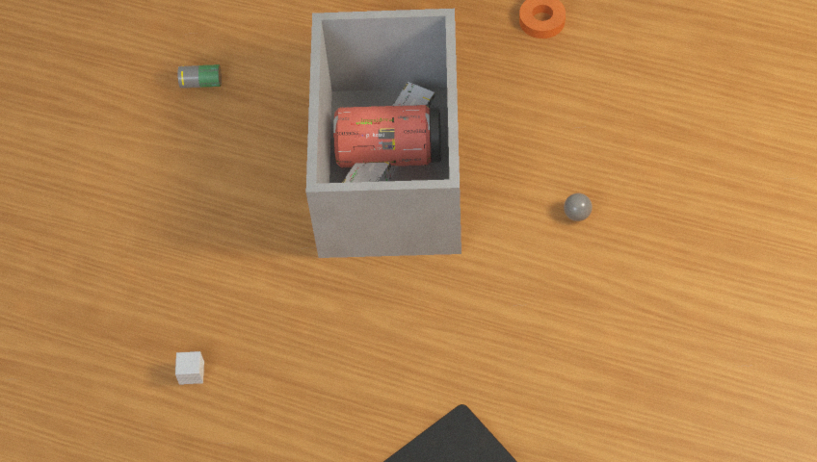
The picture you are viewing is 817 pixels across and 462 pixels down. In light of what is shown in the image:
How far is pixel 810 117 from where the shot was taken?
7.096 feet

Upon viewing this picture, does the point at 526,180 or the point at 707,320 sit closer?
the point at 707,320

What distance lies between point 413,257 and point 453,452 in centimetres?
30.3

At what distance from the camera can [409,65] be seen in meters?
2.171

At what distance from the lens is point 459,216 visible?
1984mm

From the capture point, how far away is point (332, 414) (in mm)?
1951

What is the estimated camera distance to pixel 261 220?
2.112m

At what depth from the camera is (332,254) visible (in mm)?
2068

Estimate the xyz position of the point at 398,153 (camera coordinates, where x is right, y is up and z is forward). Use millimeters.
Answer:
(-14, 109, 2089)

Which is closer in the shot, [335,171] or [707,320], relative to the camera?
[707,320]

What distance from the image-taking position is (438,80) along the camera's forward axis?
7.221 ft

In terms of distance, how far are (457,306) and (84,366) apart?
51.1 cm

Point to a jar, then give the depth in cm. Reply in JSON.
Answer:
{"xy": [387, 135], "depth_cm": 208.0}

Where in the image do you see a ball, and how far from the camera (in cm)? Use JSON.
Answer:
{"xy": [577, 207], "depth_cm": 205.8}

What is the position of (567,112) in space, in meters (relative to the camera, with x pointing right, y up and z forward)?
(0.235, 0.175, 2.187)

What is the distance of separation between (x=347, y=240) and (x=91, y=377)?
1.284 feet

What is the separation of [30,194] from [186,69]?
0.967 ft

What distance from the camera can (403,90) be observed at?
2.168m

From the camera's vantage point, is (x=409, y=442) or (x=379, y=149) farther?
(x=379, y=149)
